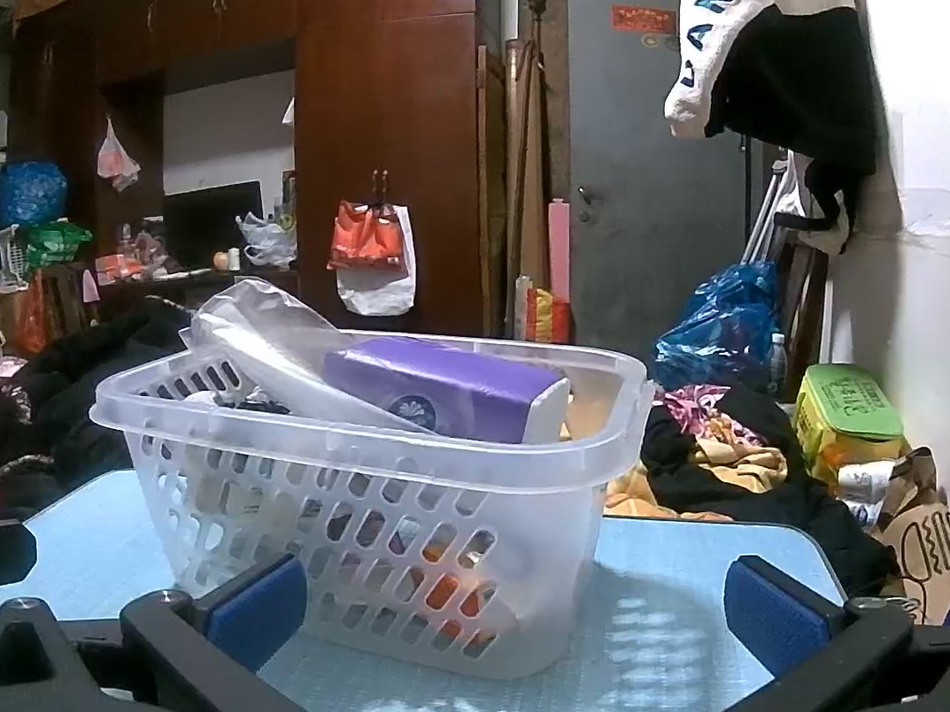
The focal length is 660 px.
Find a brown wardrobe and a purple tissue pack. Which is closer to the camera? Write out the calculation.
Brown wardrobe: at (380, 2), depth ≈ 219.8 cm
Purple tissue pack: at (459, 393), depth ≈ 32.7 cm
Comparison: 32.7 < 219.8
Closer to the camera: purple tissue pack
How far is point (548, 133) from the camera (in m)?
2.681
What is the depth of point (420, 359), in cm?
35.1
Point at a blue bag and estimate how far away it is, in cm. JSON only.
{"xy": [724, 333], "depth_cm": 156.8}
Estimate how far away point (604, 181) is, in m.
2.588
